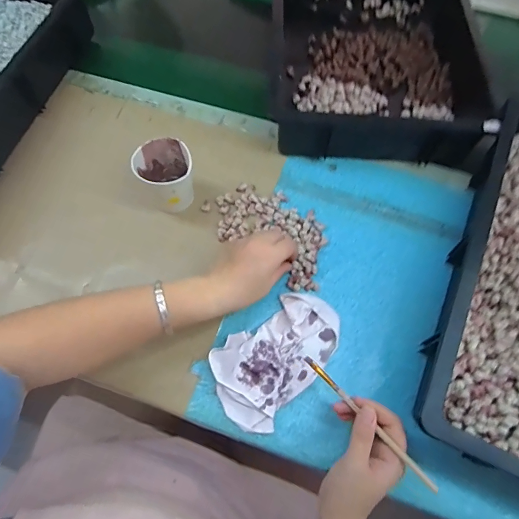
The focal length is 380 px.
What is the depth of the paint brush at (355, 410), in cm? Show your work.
Opposite edges: (306, 356), (438, 492)
Actual size parallel to the image plane ≈ 18.4 cm
Size in pixels = √((438 - 306)² + (492 - 356)²) = 190 px
Distance = focal length × actual size / size in pixels = 380 × 18.4 / 190 = 36.8 cm
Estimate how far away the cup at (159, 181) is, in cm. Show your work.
Opposite edges: (166, 138), (167, 211)
Actual size parallel to the image plane ≈ 10.0 cm
Size in pixels = √((167 - 166)² + (211 - 138)²) = 73 px
Distance = focal length × actual size / size in pixels = 380 × 10.0 / 73 = 52.1 cm
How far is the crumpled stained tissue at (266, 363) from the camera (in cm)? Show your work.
Opposite edges: (321, 298), (227, 417)
Actual size parallel to the image plane ≈ 18.0 cm
Size in pixels = √((321 - 227)² + (417 - 298)²) = 152 px
Distance = focal length × actual size / size in pixels = 380 × 18.0 / 152 = 45.0 cm
